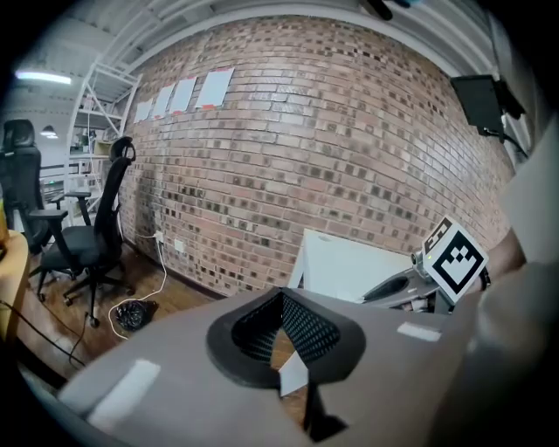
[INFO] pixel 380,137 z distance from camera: 50.3 cm
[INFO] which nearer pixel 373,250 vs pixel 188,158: pixel 373,250
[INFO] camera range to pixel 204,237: 79.7 cm
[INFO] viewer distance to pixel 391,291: 16.9 cm
